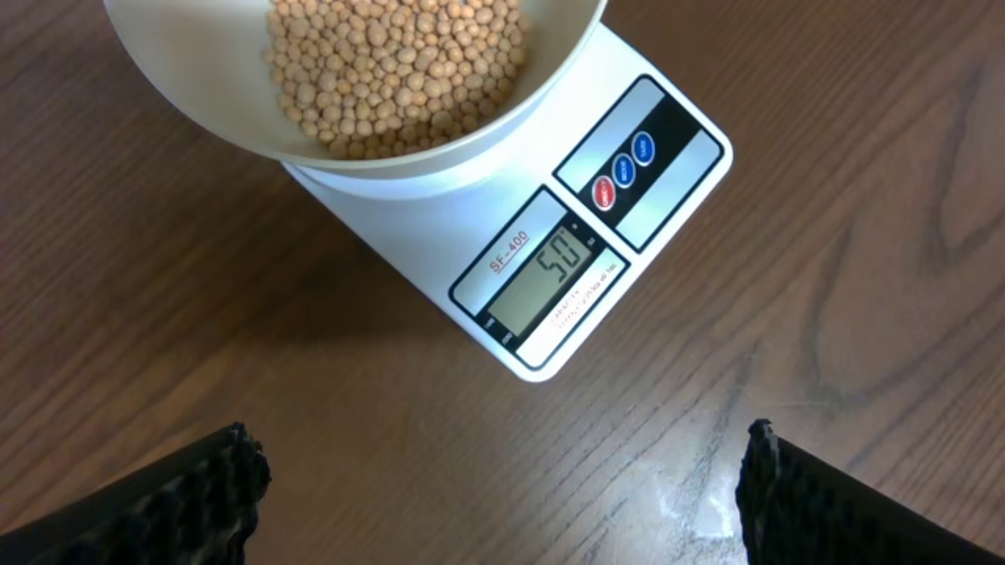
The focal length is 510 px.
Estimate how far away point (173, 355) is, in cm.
24.9
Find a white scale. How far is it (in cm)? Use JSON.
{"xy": [525, 250], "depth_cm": 23.7}
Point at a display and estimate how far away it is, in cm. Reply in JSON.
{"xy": [550, 272], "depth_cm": 23.8}
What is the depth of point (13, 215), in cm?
25.5
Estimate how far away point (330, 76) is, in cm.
21.3
